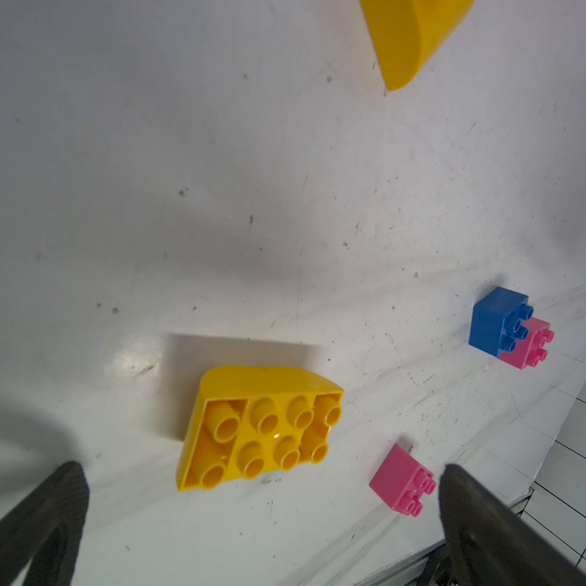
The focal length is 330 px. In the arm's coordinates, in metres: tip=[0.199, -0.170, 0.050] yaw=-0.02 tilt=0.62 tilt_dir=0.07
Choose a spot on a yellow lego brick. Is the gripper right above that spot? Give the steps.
Yellow lego brick: pixel (263, 418)
Going straight down, the gripper lands at: (234, 438)
Error right in the image ~ 0.014 m
Error up in the image ~ -0.003 m
Image right, in the arm's axes = (cos(yaw), sin(yaw)) = (cos(-0.02), sin(-0.02)) = (1.000, -0.020)
Image up, in the arm's axes = (-sin(yaw), cos(yaw)) = (0.020, 1.000)
Move = error right * image right + error up * image up = 0.014 * (1.000, -0.020) + (-0.003) * (0.020, 1.000) = (0.014, -0.003) m
New position = tip + move = (0.199, -0.170) + (0.014, -0.003) = (0.213, -0.173) m
Distance to move = sqrt(0.014**2 + (-0.003)**2) = 0.014 m
Lined up (within 0.02 m)? 0.014 < 0.02, so yes
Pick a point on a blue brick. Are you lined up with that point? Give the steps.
Blue brick: pixel (497, 332)
Going straight down, the gripper lands at: (234, 438)
Error right in the image ~ 0.195 m
Error up in the image ~ -0.027 m, ignoring height (the point only appears above the landing spot because of the viewpoint)
Image right, in the arm's axes = (cos(yaw), sin(yaw)) = (cos(-0.02), sin(-0.02)) = (1.000, -0.020)
Image up, in the arm's axes = (-sin(yaw), cos(yaw)) = (0.020, 1.000)
Move = error right * image right + error up * image up = 0.195 * (1.000, -0.020) + (-0.027) * (0.020, 1.000) = (0.194, -0.031) m
New position = tip + move = (0.199, -0.170) + (0.194, -0.031) = (0.393, -0.201) m
Distance to move = sqrt(0.194**2 + (-0.031)**2) = 0.196 m
Lined up (within 0.02 m)? 0.196 >= 0.02, so no
